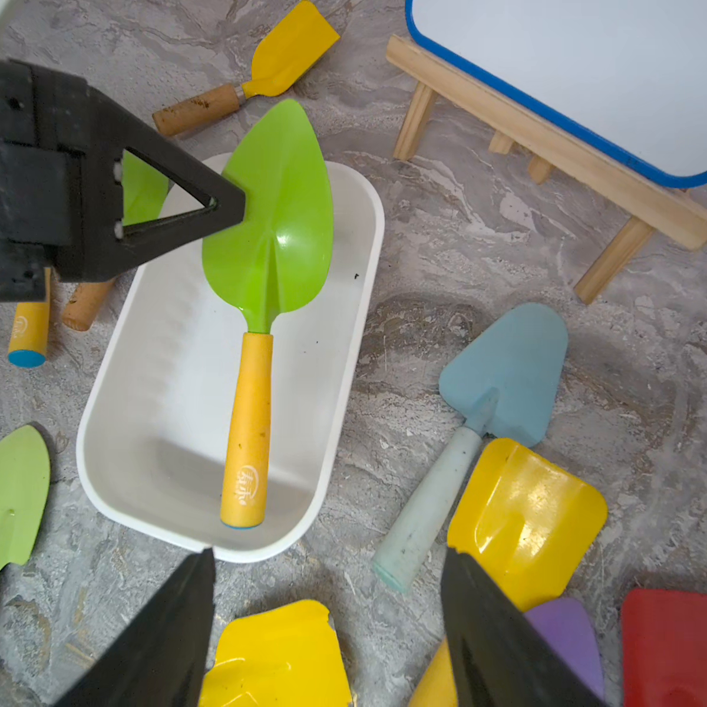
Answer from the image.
Is the strip of image to the left of the whiteboard at pixel x=670, y=79 narrower than the strip to its right?
no

Sorting the yellow handle at pixel x=250, y=433 and the green shovel at pixel x=266, y=261 by pixel row counted from the top, smallest first, which ends up first in the list: the yellow handle at pixel x=250, y=433 or the green shovel at pixel x=266, y=261?
the green shovel

If you covered the right half of this photo with your hand, would most of the whiteboard at pixel x=670, y=79 still be visible?
no

